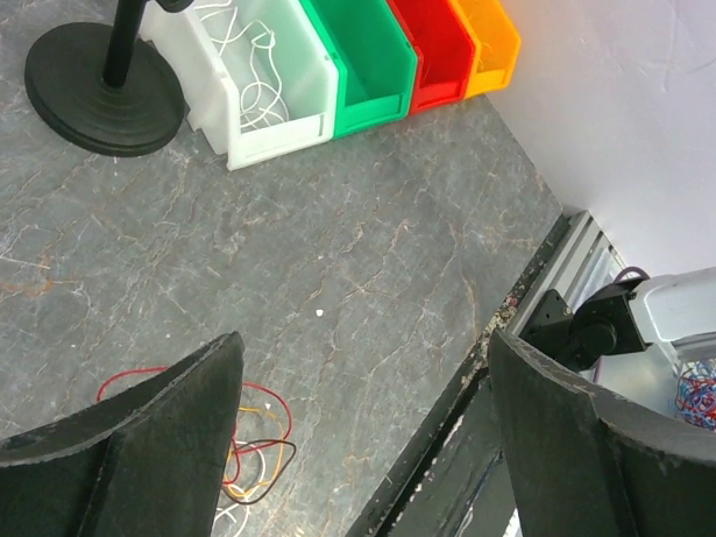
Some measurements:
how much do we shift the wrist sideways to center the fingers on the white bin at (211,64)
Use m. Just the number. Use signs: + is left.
0.120
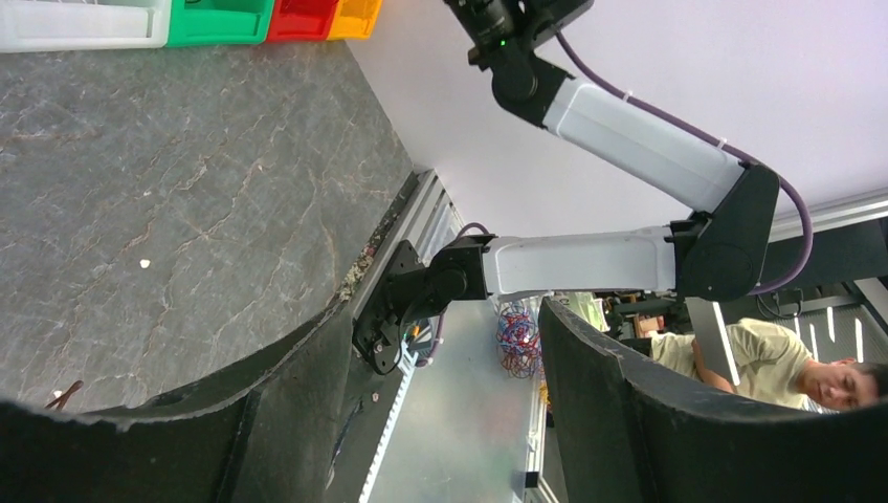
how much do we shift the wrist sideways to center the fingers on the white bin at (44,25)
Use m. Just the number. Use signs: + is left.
0.243
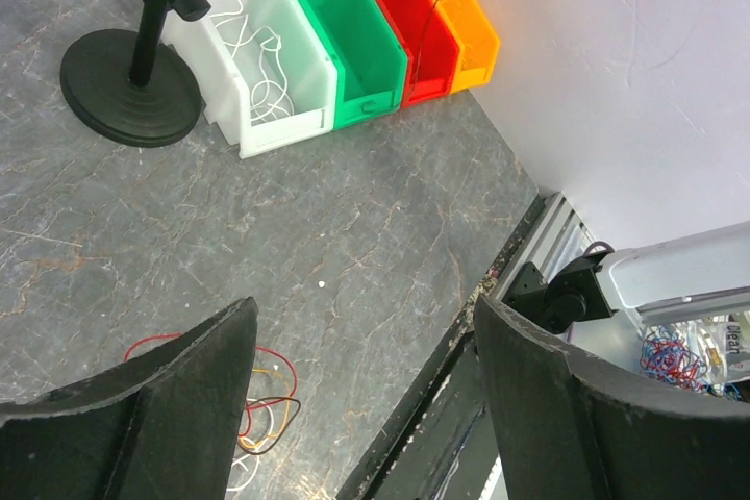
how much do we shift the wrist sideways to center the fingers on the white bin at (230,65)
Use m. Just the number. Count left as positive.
0.119
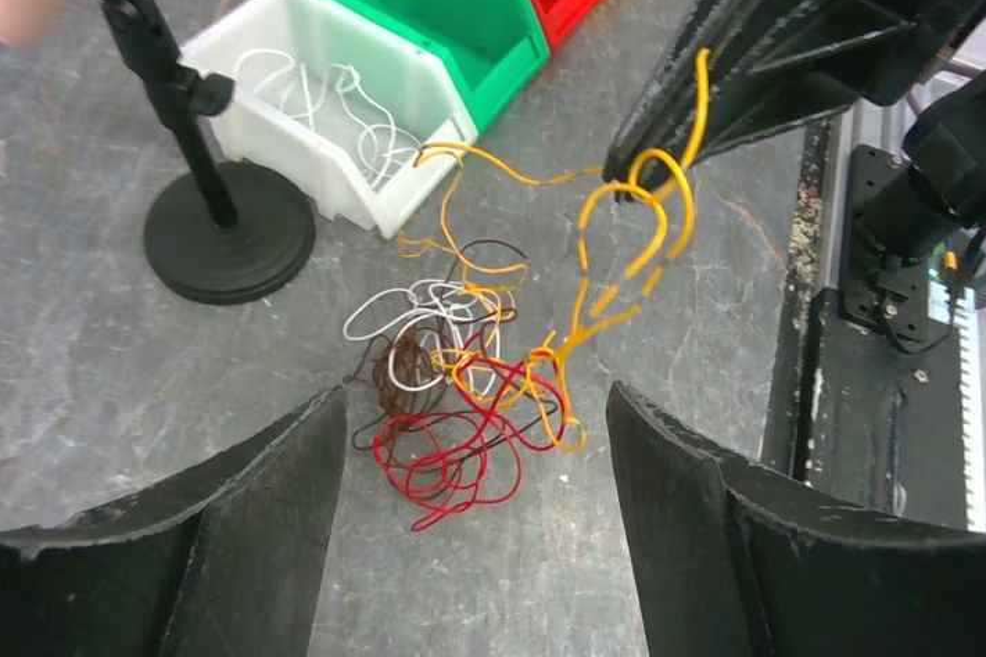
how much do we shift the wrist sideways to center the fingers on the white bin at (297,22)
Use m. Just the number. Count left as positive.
0.140
